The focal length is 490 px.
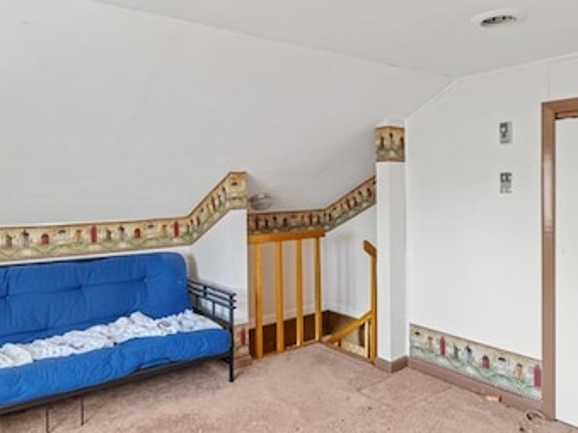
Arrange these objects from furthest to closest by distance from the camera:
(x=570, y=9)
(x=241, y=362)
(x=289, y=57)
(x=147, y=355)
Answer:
(x=241, y=362)
(x=147, y=355)
(x=289, y=57)
(x=570, y=9)

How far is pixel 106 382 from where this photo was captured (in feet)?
9.95

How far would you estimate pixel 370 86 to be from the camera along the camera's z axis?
3206 mm

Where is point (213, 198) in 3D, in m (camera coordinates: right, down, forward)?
(-0.59, -0.15, 3.98)

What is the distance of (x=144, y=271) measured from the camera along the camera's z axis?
12.6 ft

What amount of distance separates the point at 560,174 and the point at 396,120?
1.27 meters

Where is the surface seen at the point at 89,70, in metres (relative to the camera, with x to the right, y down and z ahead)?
(-0.96, -0.71, 2.40)

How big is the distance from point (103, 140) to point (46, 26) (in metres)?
0.98

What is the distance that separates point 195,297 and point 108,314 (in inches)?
27.7

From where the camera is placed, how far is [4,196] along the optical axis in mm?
3226

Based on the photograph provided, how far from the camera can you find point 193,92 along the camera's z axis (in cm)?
277

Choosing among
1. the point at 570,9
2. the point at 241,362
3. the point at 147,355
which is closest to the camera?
the point at 570,9

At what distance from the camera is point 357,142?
3.96 metres

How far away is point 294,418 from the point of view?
3.02 meters

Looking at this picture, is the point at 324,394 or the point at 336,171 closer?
the point at 324,394

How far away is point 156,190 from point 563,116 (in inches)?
110

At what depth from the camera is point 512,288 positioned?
10.1 feet

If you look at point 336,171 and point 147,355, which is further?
point 336,171

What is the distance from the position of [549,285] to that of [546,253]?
7.6 inches

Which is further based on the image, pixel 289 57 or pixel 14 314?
pixel 14 314

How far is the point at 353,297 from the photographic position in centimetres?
505

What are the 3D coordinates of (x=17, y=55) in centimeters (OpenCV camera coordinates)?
(-119, -72, 220)

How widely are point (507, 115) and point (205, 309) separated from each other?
2.66 metres
